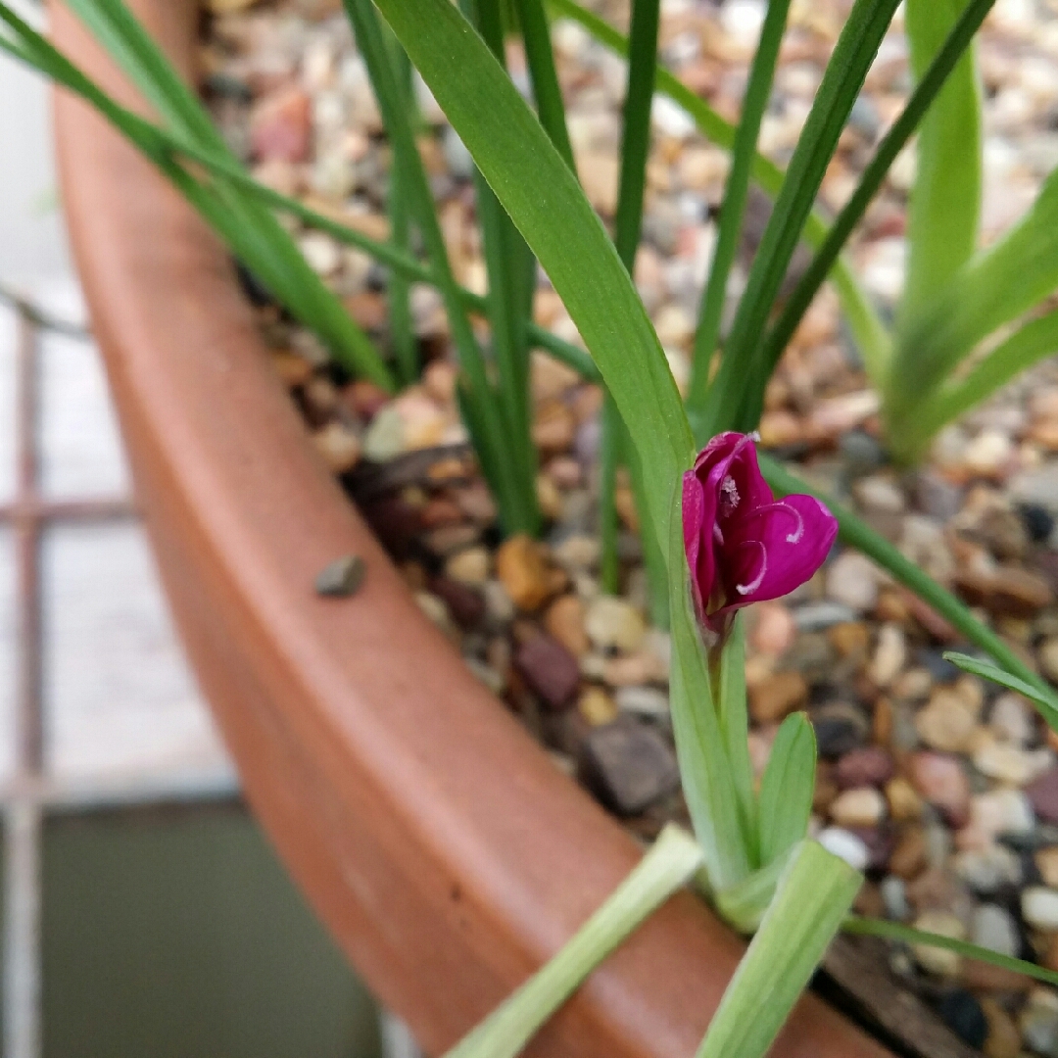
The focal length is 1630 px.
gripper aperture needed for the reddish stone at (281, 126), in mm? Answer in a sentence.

The reddish stone at (281, 126) measures 15 millimetres across.

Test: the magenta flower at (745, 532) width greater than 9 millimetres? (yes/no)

yes

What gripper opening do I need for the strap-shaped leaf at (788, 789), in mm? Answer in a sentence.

The real-world width of the strap-shaped leaf at (788, 789) is close to 7 millimetres.

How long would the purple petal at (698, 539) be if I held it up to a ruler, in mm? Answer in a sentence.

A ruler laid along the purple petal at (698, 539) would read about 16 millimetres.

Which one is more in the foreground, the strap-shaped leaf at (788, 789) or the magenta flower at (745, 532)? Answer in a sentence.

Checking the strap-shaped leaf at (788, 789) against the magenta flower at (745, 532), the one with less depth is the magenta flower.

